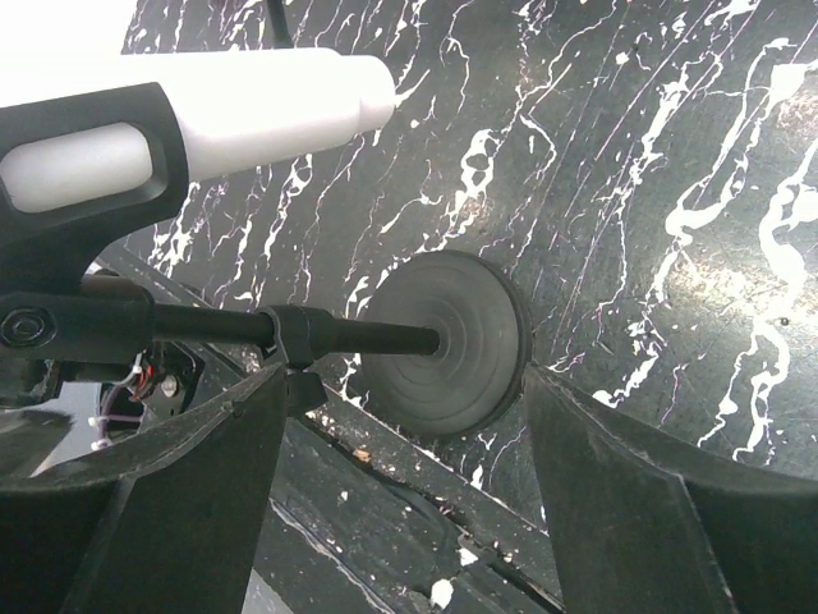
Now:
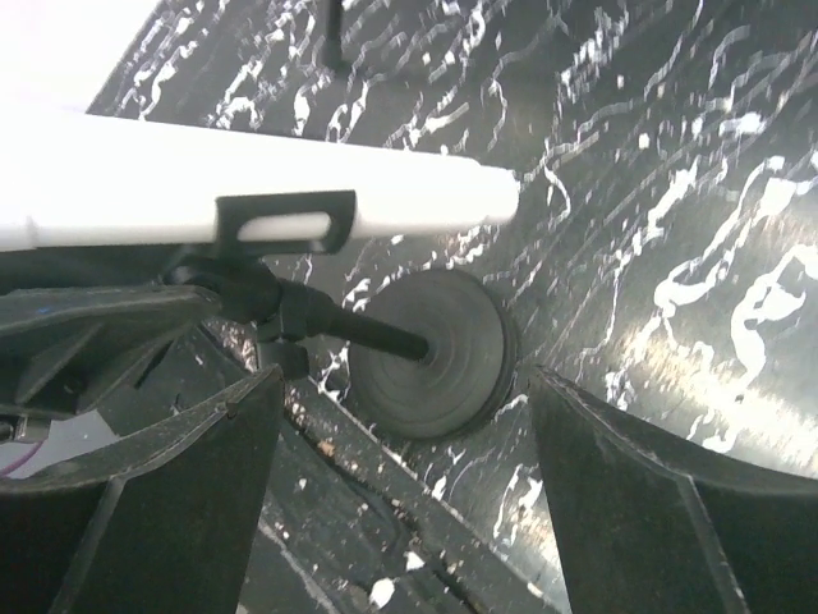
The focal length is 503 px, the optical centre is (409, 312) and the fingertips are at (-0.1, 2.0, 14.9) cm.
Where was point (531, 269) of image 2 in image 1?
[527, 229]
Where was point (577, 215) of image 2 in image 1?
[564, 158]
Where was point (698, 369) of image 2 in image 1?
[730, 298]
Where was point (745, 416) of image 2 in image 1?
[795, 341]
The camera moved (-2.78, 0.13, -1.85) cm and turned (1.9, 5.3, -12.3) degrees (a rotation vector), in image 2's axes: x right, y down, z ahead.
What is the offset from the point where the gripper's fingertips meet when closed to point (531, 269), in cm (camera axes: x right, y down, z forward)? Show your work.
In image 1: (527, 229)
Lens distortion: small
Corrected for the turn = (527, 229) rotated by (-1.9, -5.3, 12.3) degrees = (492, 269)
Parallax in x = 492 - 531 = -39 px
Pixels from centre = 492 - 409 = 83 px
Depth = (focal length · move right - pixels from centre · move ahead) / parallax = (503 · (-2.78) - 83 · (-1.85)) / (-39) = (-1398.34 - (-153.55)) / (-39) = -1244.79 / (-39) = 31.9 cm
Right of the camera = (x - centre x) · depth / focal length = (531 - 409) · 31.9 / 503 = 7.7 cm
Down from the camera = (y - centre y) · depth / focal length = (269 - 312) · 31.9 / 503 = -2.7 cm
Offset = (right, down, depth) - fingertips = (7.7, -2.7, 31.9) - (-0.1, 2.0, 14.9) = (7.8, -4.7, 17.0) cm
Between the fingers? no
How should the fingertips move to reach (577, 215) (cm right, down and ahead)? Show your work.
In image 1: (564, 158)
Lens distortion: small
Corrected for the turn = (564, 158) rotated by (-1.9, -5.3, 12.3) degrees = (540, 210)
Parallax in x = 540 - 577 = -37 px
Pixels from centre = 540 - 409 = 131 px
Depth = (focal length · move right - pixels from centre · move ahead) / parallax = (503 · (-2.78) - 131 · (-1.85)) / (-37) = (-1398.34 - (-242.35)) / (-37) = -1155.99 / (-37) = 31.2 cm
Right of the camera = (x - centre x) · depth / focal length = (577 - 409) · 31.2 / 503 = 10.4 cm
Down from the camera = (y - centre y) · depth / focal length = (215 - 312) · 31.2 / 503 = -6.0 cm
Offset = (right, down, depth) - fingertips = (10.4, -6.0, 31.2) - (-0.1, 2.0, 14.9) = (10.5, -8.0, 16.3) cm
Between the fingers? no
